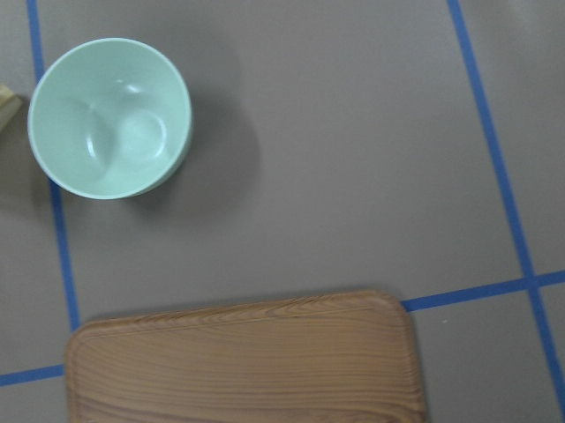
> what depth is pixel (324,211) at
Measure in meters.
0.367 m
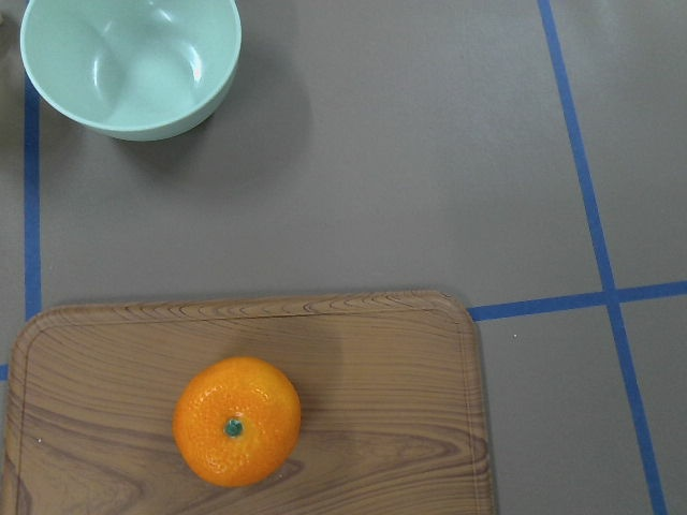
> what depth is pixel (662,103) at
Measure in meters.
0.409 m
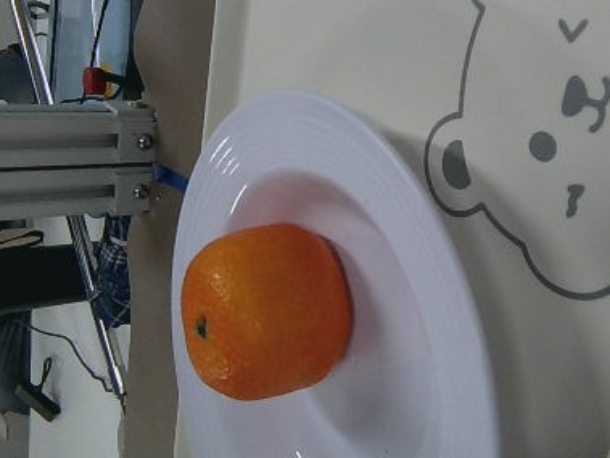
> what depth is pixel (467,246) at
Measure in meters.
0.251 m
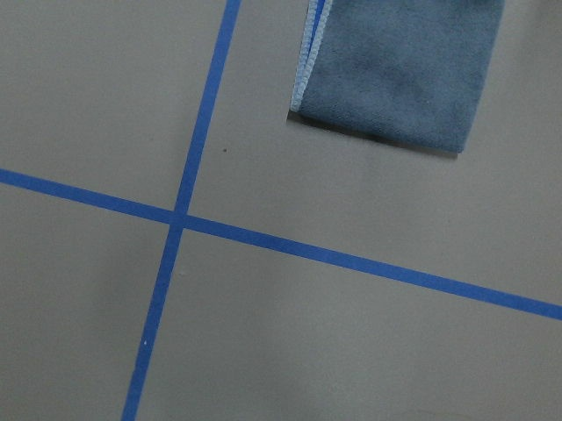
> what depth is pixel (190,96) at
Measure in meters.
0.293 m
